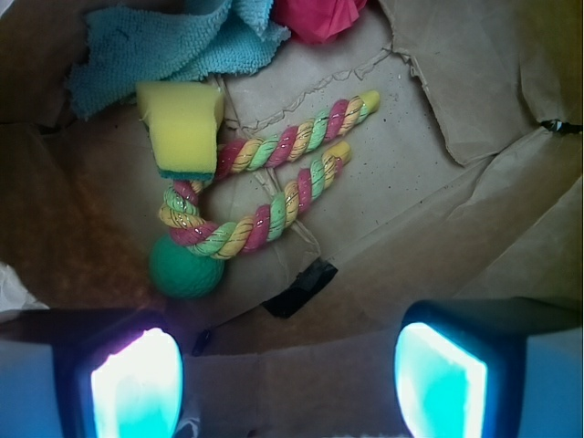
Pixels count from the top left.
[request] Quick one: depth of the point at 503,99? (Unit: cm) No need to be exact. Number only.
[reply] 17
[request] What's the spatial distance between the point at 14,17 and the point at 503,99? (Unit: cm) No need to be exact. Number only.
[reply] 25
[request] what is distance between the point at 261,88 and the point at 196,299
(Unit: cm) No need to be exact. Number only.
[reply] 13
